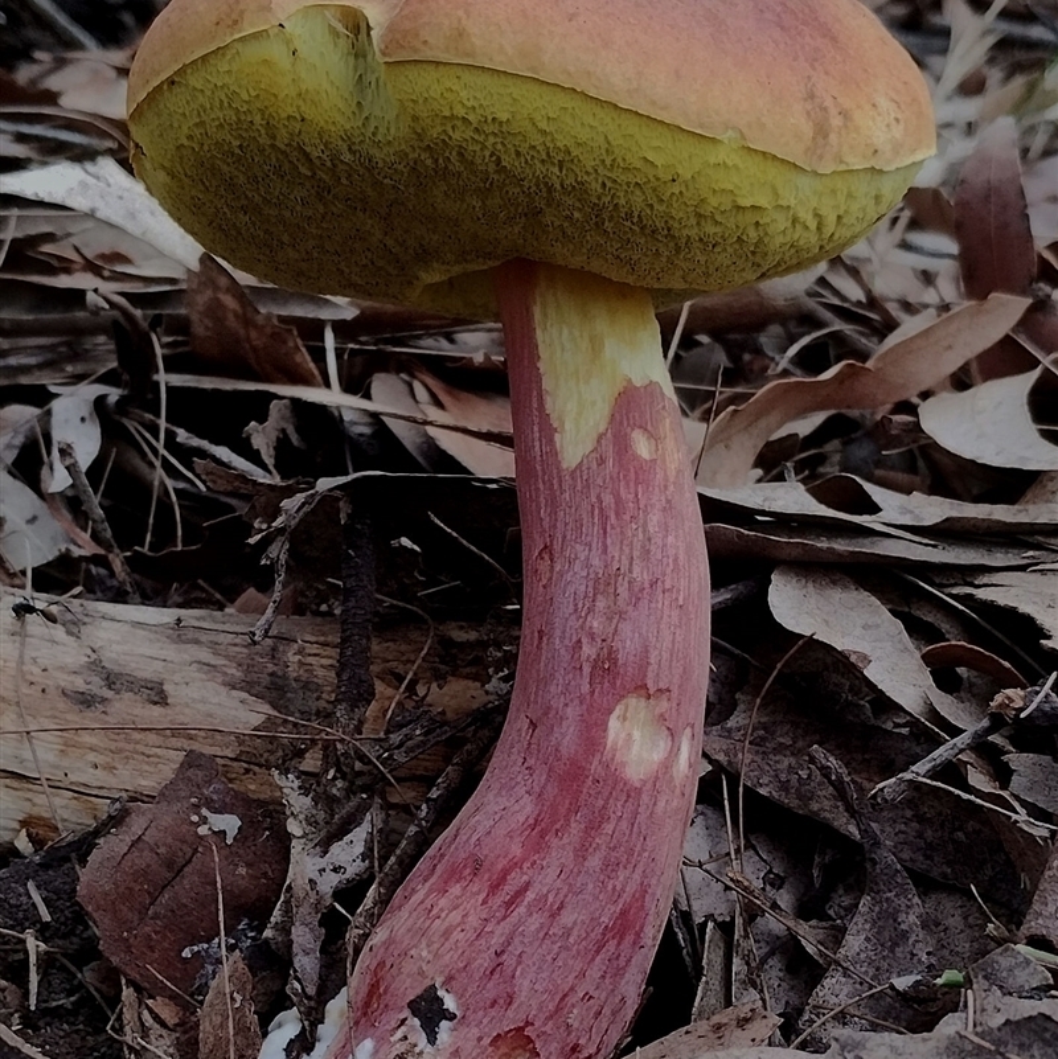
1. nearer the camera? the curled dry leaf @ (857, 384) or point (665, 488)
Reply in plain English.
That would be point (665, 488).
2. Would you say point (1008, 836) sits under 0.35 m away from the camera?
yes
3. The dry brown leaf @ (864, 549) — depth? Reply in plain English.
0.190 m, roughly.
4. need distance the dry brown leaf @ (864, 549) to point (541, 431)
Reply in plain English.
approx 0.044 m
